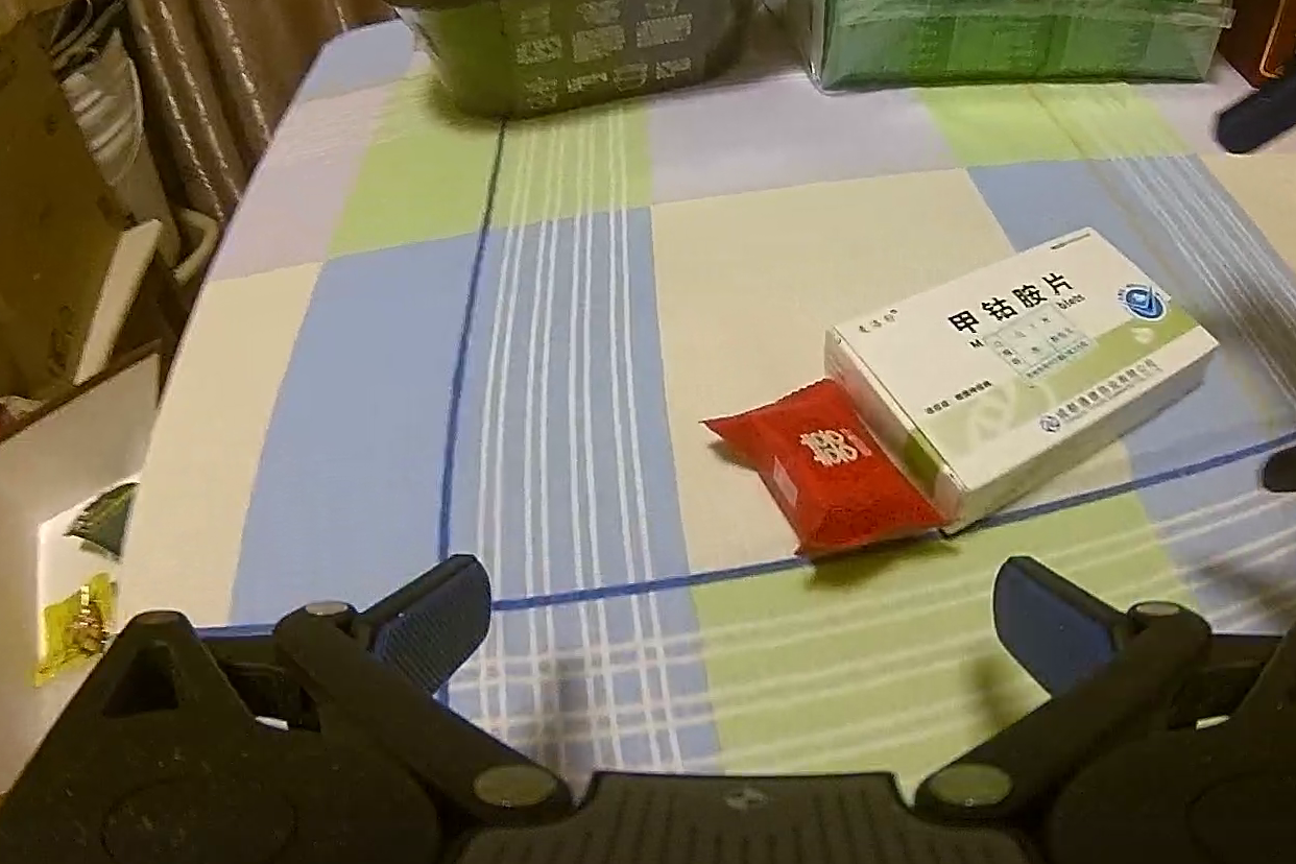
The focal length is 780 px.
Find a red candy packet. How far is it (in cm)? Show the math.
Position in the image: (824, 470)
Opposite edges: (779, 505), (871, 437)
Size in pixels = sqrt((871 - 779)^2 + (505 - 437)^2) = 114 px
True size: about 3.2 cm
Depth = focal length * true size / size in pixels = 780 * 3.2 / 114 = 21.9 cm
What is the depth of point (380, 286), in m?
0.29
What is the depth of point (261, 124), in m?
1.20
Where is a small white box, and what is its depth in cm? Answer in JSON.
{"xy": [993, 381], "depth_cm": 22.5}
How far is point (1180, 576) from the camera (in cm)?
20.6
